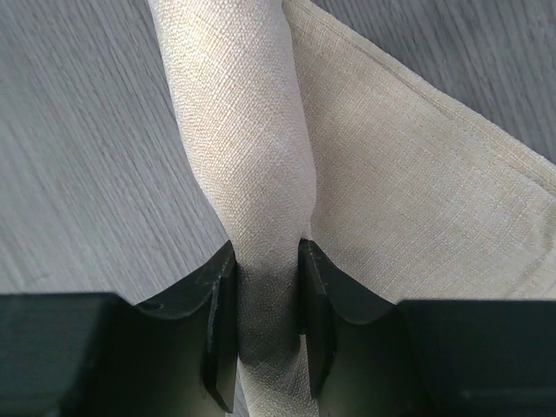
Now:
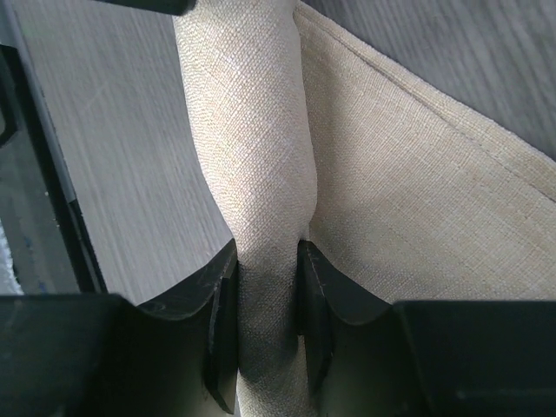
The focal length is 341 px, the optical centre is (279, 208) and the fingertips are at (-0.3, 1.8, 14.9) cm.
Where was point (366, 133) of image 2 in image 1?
[373, 127]
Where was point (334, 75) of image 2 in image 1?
[338, 70]
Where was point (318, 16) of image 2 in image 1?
[317, 9]
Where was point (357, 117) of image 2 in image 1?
[364, 112]
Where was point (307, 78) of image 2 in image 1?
[304, 72]
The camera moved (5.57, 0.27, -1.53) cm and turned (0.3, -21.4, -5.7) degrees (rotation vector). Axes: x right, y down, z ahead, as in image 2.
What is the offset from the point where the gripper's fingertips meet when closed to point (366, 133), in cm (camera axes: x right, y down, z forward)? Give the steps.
Match in image 1: (373, 127)
Lens distortion: small
With the camera's turn undone = (373, 127) rotated by (-0.3, 21.4, 5.7) degrees = (544, 131)
Shift in x = 544 - 366 = 178 px
Pixels from centre = 544 - 279 = 265 px
Depth = (focal length * move right - pixels from centre * move ahead) / shift = (341 * 5.57 - 265 * (-1.53)) / 178 = (1899.37 - (-405.45)) / 178 = 2304.82 / 178 = 12.9 cm
Right of the camera = (x - centre x) * depth / focal length = (366 - 279) * 12.9 / 341 = 3.3 cm
Down from the camera = (y - centre y) * depth / focal length = (133 - 208) * 12.9 / 341 = -2.8 cm
Offset = (right, down, depth) - fingertips = (3.3, -2.8, 12.9) - (-0.3, 1.8, 14.9) = (3.6, -4.6, -2.0) cm
Would the fingertips close on that exact spot? no
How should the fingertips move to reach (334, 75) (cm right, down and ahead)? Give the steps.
Match in image 1: (338, 70)
Lens distortion: small
With the camera's turn undone = (338, 70) rotated by (-0.3, 21.4, 5.7) degrees = (502, 65)
Shift in x = 502 - 334 = 168 px
Pixels from centre = 502 - 279 = 223 px
Depth = (focal length * move right - pixels from centre * move ahead) / shift = (341 * 5.57 - 223 * (-1.53)) / 168 = (1899.37 - (-341.19)) / 168 = 2240.56 / 168 = 13.3 cm
Right of the camera = (x - centre x) * depth / focal length = (334 - 279) * 13.3 / 341 = 2.1 cm
Down from the camera = (y - centre y) * depth / focal length = (75 - 208) * 13.3 / 341 = -5.2 cm
Offset = (right, down, depth) - fingertips = (2.1, -5.2, 13.3) - (-0.3, 1.8, 14.9) = (2.4, -7.0, -1.6) cm
Would the fingertips close on that exact spot? no
